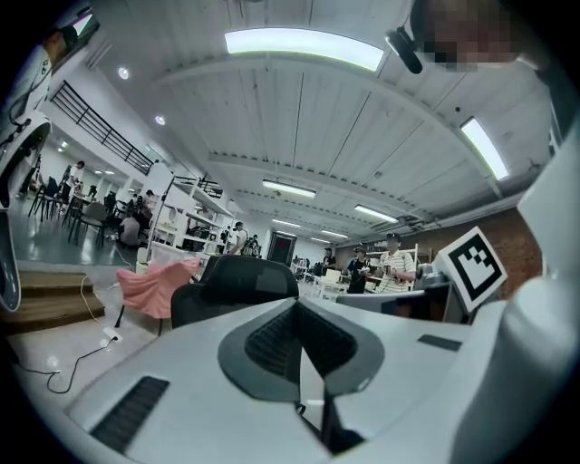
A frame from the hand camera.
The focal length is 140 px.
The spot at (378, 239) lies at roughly 160.7 in from the camera.
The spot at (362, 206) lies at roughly 111.8 in from the camera.
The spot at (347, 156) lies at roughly 79.2 in from the camera.
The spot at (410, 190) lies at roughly 87.5 in from the camera.
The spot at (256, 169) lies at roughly 104.3 in from the camera.
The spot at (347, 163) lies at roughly 85.7 in from the camera.
